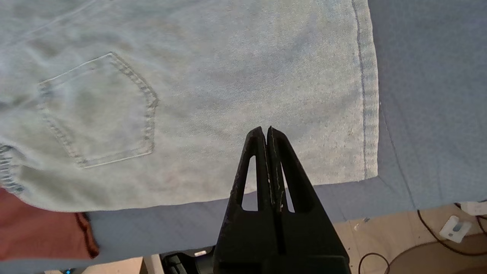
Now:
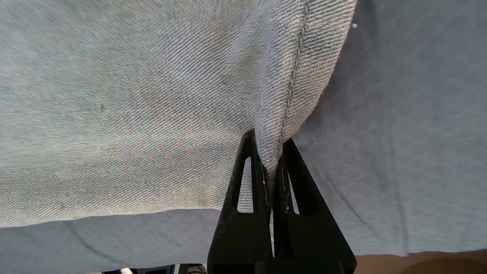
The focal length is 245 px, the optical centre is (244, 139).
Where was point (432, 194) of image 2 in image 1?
[420, 169]
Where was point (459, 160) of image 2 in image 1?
[427, 152]
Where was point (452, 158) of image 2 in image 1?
[424, 151]
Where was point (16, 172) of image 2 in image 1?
[229, 171]
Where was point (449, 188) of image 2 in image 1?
[426, 165]
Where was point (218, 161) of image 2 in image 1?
[322, 160]
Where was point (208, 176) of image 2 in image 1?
[318, 167]
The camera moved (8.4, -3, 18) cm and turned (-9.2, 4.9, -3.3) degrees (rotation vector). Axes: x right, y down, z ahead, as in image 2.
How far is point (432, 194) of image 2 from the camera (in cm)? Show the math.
Match in image 1: (420, 169)
Lens distortion: small
With the camera's turn undone = (420, 169) rotated by (9.2, -4.9, 3.3) degrees = (388, 138)
Shift in y = 138 - 194 = -56 px
Pixels from centre = 138 - 139 = -1 px
Depth = (focal length * move down - pixels from centre * move ahead) / shift = (245 * (-3) - (-1) * 18) / (-56) = (-735 - (-18)) / (-56) = -717 / (-56) = 12.8 cm
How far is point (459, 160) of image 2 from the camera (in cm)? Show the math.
Match in image 1: (427, 152)
Lens distortion: small
With the camera's turn undone = (427, 152) rotated by (9.2, -4.9, 3.3) degrees = (397, 122)
Shift in x = 397 - 459 = -62 px
Pixels from centre = 397 - 244 = 153 px
Depth = (focal length * move right - pixels from centre * move ahead) / shift = (245 * 8.4 - 153 * 18) / (-62) = (2058 - 2754) / (-62) = -696 / (-62) = 11.2 cm
